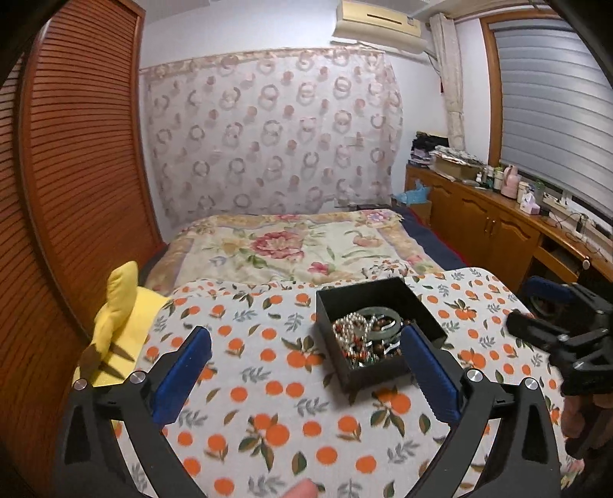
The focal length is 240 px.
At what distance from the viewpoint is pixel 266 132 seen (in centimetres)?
175.6

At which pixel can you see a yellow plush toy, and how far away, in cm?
(119, 326), 38.3 cm

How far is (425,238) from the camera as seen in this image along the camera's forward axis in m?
1.162

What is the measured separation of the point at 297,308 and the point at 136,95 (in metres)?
1.258

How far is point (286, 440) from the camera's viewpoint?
0.187m

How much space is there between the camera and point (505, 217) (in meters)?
1.049

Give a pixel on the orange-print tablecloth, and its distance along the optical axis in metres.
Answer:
[268, 383], 0.248 metres

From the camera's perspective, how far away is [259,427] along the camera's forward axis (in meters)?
0.199

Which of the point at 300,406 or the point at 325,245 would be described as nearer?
the point at 300,406

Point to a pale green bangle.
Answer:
(385, 314)

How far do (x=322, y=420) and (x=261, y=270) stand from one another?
0.778 meters

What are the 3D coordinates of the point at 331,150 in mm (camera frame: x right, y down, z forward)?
(225, -977, 1918)

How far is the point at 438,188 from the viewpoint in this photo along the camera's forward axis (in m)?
1.673

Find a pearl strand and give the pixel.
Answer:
(351, 326)

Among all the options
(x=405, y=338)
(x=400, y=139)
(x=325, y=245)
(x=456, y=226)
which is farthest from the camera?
(x=400, y=139)

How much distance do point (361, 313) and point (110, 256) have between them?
90.5cm

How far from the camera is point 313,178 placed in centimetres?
202.9

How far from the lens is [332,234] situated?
123.7cm

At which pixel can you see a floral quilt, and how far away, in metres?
[291, 245], 1.142 metres

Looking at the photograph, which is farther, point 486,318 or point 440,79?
point 440,79

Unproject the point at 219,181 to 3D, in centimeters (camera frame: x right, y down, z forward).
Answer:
(-75.8, -69.7, 189.0)

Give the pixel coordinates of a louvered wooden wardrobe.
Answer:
(77, 172)

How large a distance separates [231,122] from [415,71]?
72.26 inches
